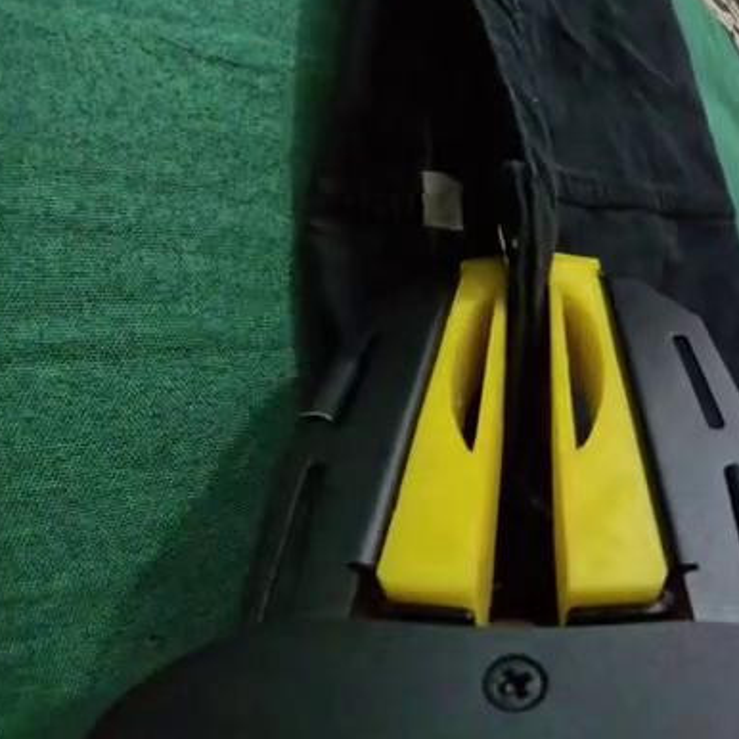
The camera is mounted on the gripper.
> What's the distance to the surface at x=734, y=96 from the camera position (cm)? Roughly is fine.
56
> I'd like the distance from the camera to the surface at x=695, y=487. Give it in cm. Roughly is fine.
7
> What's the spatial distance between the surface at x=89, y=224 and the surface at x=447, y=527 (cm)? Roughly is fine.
12
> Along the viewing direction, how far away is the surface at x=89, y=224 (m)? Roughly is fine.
0.13
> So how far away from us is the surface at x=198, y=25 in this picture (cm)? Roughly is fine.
15
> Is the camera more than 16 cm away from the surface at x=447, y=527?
no
